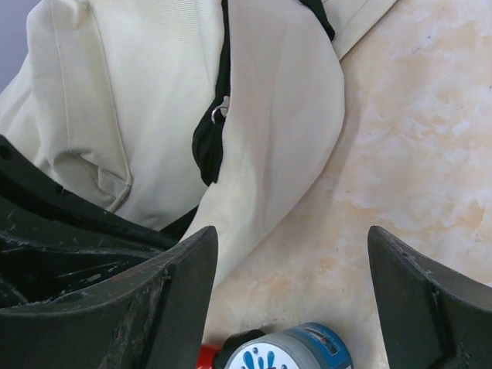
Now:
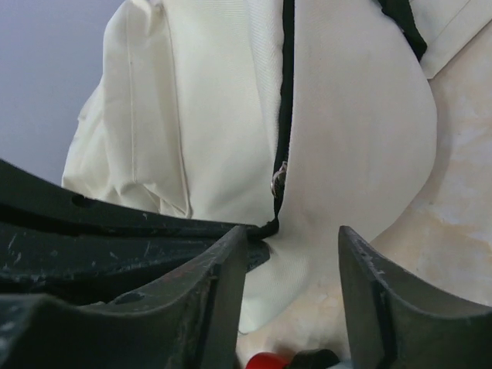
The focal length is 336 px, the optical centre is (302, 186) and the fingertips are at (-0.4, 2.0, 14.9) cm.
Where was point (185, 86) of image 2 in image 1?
[119, 70]
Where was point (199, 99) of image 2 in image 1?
[136, 79]
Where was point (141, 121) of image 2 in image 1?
[74, 96]
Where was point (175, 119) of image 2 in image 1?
[110, 97]
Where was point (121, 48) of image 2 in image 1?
[47, 33]
